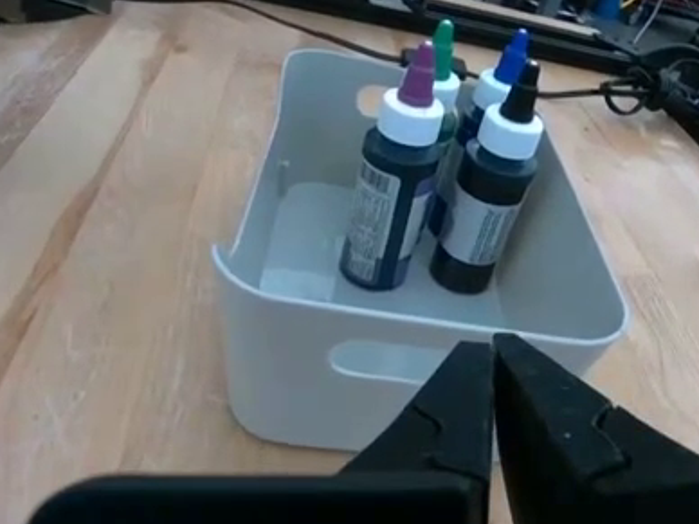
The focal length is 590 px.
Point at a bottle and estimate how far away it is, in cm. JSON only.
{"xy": [402, 153], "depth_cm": 24.9}
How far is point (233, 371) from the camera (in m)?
0.198
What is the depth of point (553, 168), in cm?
28.3
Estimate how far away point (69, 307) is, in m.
0.242
